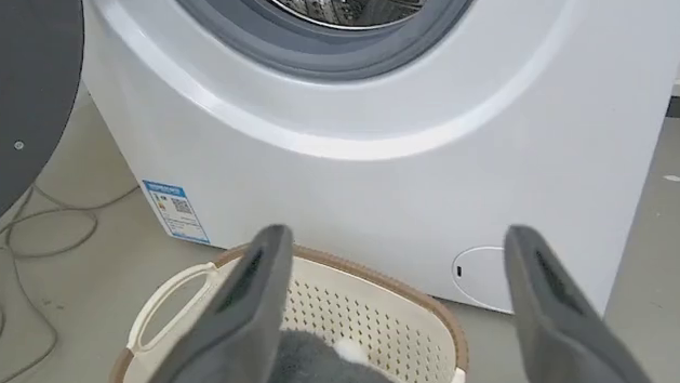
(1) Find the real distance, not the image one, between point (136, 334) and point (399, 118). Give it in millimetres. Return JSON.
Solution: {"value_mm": 323}
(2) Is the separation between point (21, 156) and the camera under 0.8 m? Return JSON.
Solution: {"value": true}
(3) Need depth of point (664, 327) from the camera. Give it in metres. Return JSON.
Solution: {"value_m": 0.599}
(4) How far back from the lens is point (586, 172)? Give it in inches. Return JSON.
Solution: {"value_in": 17.4}
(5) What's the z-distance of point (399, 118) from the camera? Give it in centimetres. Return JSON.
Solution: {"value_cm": 50.8}
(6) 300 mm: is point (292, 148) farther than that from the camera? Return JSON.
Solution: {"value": true}
